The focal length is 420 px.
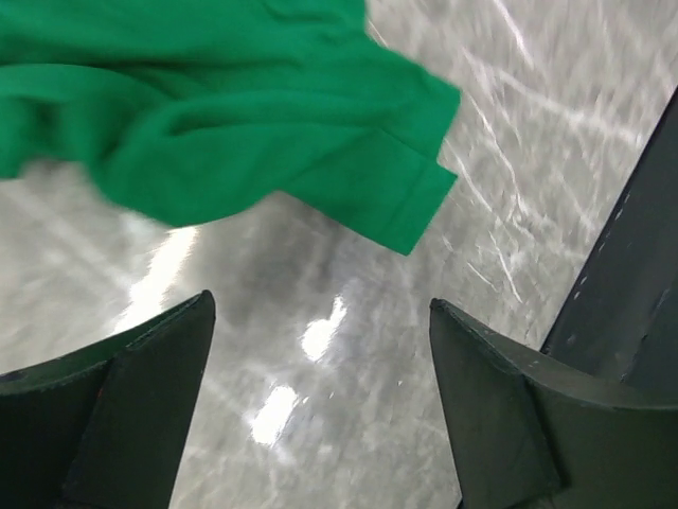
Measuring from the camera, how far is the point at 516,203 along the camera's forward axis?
0.270 m

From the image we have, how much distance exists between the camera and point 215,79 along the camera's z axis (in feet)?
0.732

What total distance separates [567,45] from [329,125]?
0.575 feet

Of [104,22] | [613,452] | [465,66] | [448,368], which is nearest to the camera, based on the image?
[613,452]

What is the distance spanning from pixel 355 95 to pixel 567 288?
0.628 feet

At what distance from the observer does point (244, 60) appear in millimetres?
224

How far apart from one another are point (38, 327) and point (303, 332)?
0.142m

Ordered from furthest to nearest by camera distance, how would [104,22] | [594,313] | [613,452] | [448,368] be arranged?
[594,313] > [104,22] > [448,368] > [613,452]

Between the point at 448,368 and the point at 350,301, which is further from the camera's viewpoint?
the point at 350,301

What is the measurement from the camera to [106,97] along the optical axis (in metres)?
0.186

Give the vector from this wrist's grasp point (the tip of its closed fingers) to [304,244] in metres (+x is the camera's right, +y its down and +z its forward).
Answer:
(-0.013, -0.025, 0.095)

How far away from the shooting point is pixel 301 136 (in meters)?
0.222

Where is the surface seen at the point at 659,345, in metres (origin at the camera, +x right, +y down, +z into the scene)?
(0.230, 0.063, 0.293)

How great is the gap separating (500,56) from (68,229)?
27.5cm

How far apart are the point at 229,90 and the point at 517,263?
0.679 feet

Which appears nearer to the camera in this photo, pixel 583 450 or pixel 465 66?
pixel 583 450

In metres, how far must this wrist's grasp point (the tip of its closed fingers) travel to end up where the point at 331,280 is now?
0.099

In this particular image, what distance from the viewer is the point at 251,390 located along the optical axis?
244mm

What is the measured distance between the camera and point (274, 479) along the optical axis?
250mm

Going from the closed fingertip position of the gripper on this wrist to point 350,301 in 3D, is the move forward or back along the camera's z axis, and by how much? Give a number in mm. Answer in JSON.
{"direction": "forward", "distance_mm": 103}

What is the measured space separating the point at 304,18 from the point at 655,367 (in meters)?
0.331

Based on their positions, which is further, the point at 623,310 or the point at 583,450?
the point at 623,310

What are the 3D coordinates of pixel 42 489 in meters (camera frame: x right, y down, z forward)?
(-0.049, 0.038, 0.068)

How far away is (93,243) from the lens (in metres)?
0.222

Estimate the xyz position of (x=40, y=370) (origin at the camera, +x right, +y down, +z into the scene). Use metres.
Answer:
(-0.058, 0.022, 0.080)

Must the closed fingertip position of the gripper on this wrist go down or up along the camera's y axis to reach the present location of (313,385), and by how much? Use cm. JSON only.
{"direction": "down", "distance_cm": 6.0}

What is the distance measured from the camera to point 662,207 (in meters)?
0.289
